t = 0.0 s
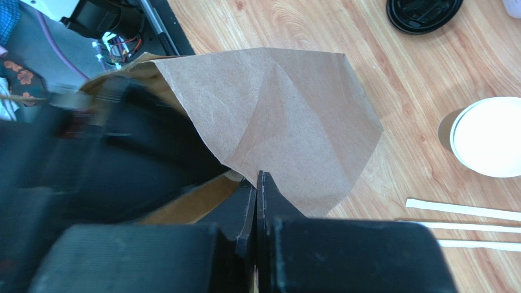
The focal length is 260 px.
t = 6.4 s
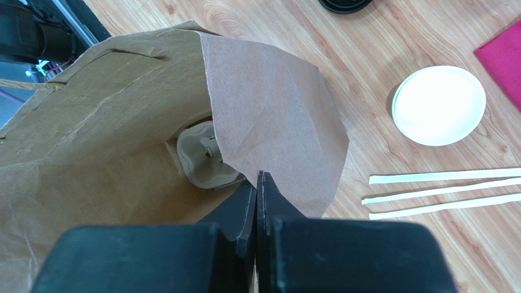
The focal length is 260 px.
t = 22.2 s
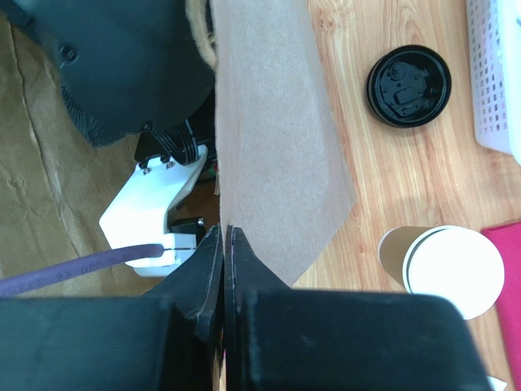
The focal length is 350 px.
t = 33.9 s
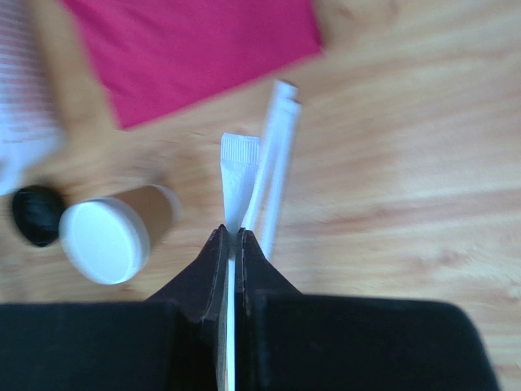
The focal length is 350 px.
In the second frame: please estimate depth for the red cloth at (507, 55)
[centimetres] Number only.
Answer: 33.9
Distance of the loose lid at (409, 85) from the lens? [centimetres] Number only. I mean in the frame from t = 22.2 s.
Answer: 42.5
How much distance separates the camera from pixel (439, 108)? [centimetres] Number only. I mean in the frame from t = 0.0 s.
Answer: 38.9
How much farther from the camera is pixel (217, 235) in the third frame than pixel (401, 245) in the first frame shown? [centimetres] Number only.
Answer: 9.8
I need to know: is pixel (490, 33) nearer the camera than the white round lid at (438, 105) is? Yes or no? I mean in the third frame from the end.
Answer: no
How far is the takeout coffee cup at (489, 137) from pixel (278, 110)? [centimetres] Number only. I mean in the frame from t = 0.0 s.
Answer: 27.2
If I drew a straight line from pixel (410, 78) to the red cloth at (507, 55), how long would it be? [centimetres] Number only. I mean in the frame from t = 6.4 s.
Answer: 16.7
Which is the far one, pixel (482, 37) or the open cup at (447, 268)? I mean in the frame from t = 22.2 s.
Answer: pixel (482, 37)
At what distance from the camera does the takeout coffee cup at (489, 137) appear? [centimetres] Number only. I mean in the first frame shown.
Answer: 28.7
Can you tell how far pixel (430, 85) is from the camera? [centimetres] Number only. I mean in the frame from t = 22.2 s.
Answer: 42.2
